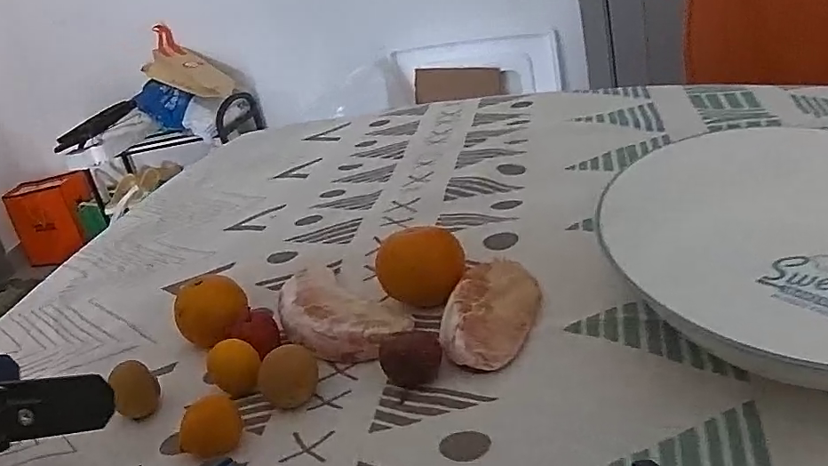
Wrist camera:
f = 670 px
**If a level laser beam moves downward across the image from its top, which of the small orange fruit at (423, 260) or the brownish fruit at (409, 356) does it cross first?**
the small orange fruit

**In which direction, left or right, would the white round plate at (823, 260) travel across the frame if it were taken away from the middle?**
right

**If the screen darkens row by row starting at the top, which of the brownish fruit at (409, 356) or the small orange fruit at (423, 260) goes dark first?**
the small orange fruit

